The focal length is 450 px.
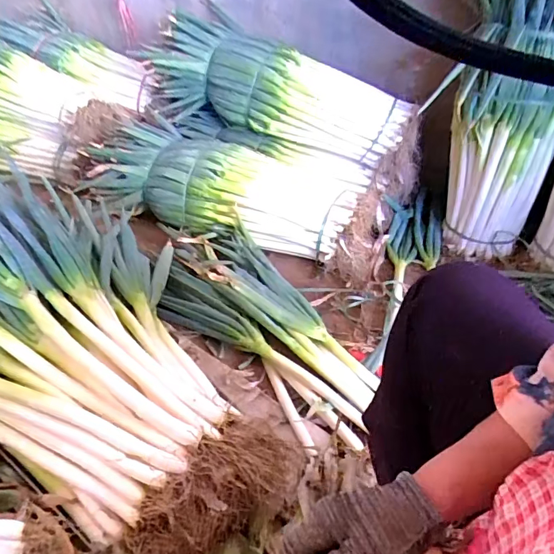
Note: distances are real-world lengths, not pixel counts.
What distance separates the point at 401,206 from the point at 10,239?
998mm

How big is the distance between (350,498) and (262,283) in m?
0.751

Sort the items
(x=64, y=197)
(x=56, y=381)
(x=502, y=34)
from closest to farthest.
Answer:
(x=56, y=381)
(x=502, y=34)
(x=64, y=197)

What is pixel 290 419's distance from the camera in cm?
86.4

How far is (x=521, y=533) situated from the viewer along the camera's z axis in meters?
0.279

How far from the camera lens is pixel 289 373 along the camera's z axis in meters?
0.903

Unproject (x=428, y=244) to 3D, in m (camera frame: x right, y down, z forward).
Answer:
(0.426, -0.092, 1.259)

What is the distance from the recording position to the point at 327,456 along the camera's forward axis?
2.253ft

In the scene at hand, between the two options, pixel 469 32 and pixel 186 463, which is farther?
pixel 469 32

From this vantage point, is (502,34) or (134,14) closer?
(502,34)

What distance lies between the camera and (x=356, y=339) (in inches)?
39.69

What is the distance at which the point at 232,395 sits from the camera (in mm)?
904

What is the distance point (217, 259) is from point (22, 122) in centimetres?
89.0

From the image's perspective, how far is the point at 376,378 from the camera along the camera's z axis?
91.2 centimetres

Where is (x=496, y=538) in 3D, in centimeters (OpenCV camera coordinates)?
(15.0, 17.9, 30.5)

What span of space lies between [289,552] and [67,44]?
1.825 m

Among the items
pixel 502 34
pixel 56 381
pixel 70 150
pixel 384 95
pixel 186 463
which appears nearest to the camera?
pixel 186 463

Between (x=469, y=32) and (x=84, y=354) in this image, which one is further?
(x=469, y=32)

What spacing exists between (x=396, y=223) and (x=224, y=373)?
2.256ft

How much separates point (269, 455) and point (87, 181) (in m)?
1.028

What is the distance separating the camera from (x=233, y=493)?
0.580m

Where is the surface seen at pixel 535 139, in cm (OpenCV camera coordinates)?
(58.5, -31.2, 101.2)

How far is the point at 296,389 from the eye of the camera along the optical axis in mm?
895
